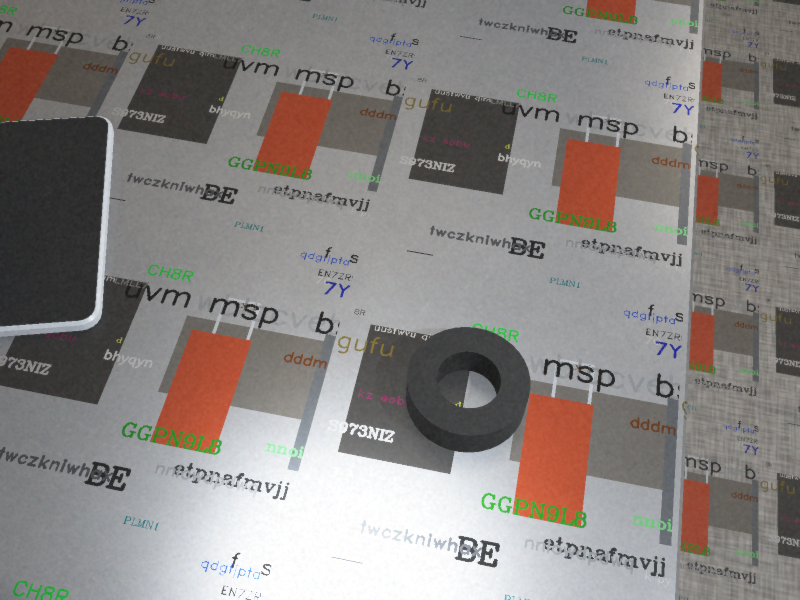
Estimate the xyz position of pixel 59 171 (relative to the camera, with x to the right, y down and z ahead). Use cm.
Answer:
(-19.7, -7.4, 57.7)

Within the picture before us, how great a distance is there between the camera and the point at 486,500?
1.575 ft

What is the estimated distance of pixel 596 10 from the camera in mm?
679

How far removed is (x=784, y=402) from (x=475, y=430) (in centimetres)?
108.0

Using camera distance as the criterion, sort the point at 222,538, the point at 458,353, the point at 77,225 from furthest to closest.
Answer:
the point at 77,225 → the point at 458,353 → the point at 222,538

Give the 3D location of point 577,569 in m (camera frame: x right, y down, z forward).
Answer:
(0.082, 0.125, 0.462)

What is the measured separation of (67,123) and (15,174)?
4.6 cm

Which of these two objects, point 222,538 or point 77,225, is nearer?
point 222,538

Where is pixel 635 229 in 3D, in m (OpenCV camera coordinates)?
(0.135, -0.041, 0.574)

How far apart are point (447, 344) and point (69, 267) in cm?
20.9

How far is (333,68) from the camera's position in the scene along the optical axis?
641 millimetres

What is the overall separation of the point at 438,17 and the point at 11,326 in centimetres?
34.1

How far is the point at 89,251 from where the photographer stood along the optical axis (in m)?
0.55

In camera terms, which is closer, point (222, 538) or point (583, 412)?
point (222, 538)

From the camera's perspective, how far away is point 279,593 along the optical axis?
452 millimetres

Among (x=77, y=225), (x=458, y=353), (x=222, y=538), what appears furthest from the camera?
(x=77, y=225)

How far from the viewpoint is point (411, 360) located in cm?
50.0

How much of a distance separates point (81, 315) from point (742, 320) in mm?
1194

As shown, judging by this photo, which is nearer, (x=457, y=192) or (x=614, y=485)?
(x=614, y=485)

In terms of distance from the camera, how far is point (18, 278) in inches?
21.04

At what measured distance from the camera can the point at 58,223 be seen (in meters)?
0.56

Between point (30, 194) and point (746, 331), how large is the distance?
3.875 ft

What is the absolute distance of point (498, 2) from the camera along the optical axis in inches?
26.79
